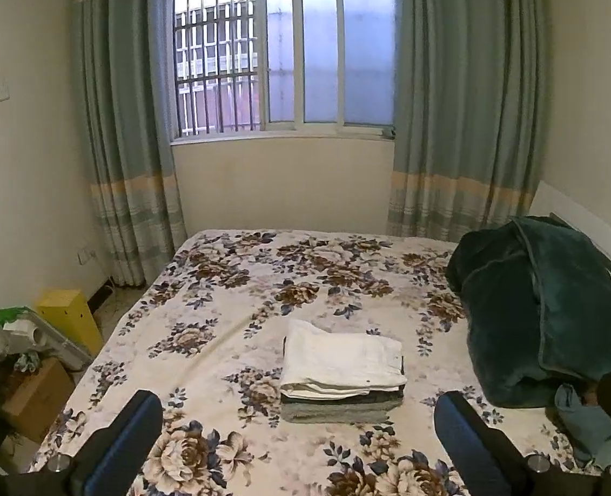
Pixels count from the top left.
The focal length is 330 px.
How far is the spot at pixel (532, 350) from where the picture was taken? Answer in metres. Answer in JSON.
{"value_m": 0.710}
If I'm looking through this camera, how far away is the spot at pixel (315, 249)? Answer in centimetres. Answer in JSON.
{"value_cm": 155.5}
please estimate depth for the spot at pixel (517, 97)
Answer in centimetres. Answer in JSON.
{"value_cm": 136.9}
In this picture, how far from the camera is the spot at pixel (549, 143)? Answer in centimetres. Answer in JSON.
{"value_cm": 141.8}
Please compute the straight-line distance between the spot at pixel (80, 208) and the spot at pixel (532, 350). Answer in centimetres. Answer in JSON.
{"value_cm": 235.3}
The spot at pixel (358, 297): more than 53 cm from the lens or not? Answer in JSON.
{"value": true}
